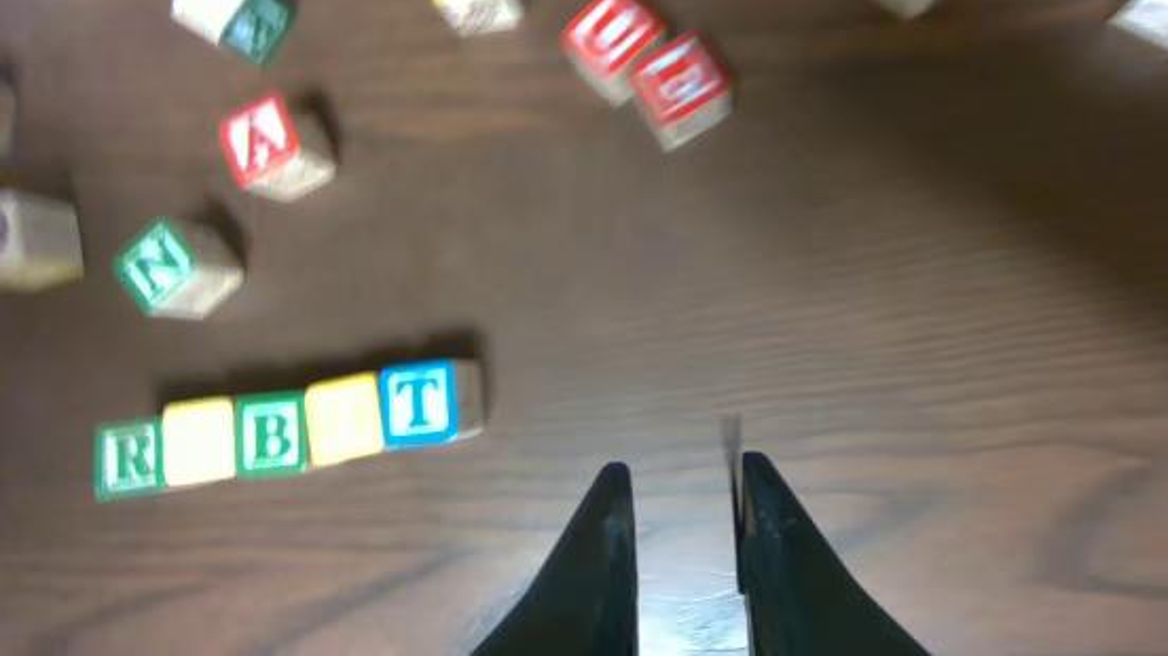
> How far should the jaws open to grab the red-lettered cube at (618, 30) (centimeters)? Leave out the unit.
3.7
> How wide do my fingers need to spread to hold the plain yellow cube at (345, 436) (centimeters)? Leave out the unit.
3.0
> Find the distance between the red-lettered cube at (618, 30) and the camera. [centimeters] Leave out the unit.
28.0
